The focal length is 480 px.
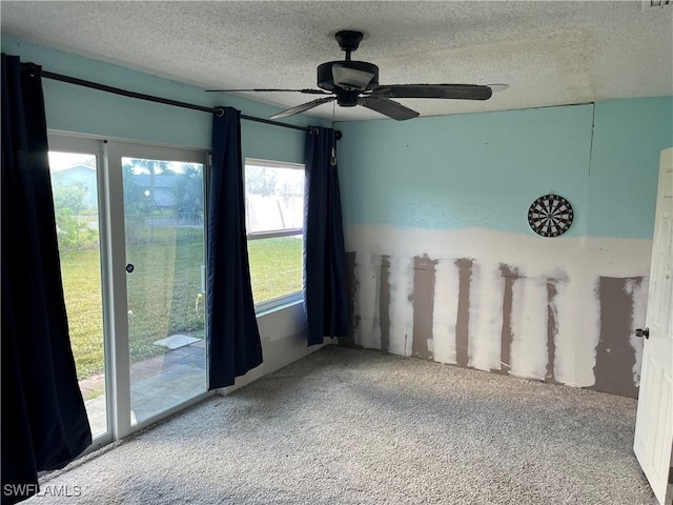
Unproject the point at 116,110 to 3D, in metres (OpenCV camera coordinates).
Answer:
(-1.30, -0.84, 2.82)

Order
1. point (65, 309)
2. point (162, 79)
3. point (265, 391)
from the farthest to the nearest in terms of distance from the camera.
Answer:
1. point (265, 391)
2. point (162, 79)
3. point (65, 309)

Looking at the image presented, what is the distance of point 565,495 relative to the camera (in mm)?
2551

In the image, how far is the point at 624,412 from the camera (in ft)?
11.5

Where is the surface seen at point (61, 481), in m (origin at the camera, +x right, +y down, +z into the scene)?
(-1.50, 1.25, 2.61)

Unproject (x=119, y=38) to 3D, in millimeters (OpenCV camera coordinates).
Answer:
(-1051, -1036, 2312)

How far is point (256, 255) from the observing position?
13.6 feet

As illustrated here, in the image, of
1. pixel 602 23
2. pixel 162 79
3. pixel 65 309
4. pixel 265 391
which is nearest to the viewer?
pixel 602 23

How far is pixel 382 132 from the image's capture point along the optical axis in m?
4.66

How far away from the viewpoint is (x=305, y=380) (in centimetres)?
409

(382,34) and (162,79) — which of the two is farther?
(162,79)

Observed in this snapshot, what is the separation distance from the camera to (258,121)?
384cm

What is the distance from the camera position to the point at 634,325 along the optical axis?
372 centimetres

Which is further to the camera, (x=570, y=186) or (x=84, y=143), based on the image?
(x=570, y=186)

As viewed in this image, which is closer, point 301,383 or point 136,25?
point 136,25

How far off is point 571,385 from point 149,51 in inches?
155

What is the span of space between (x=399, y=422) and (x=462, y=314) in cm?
144

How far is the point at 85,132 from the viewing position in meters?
2.67

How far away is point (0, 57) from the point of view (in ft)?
7.16

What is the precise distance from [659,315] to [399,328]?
2.48 metres

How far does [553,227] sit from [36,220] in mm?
3648

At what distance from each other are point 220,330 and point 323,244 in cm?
139

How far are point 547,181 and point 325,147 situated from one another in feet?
6.52
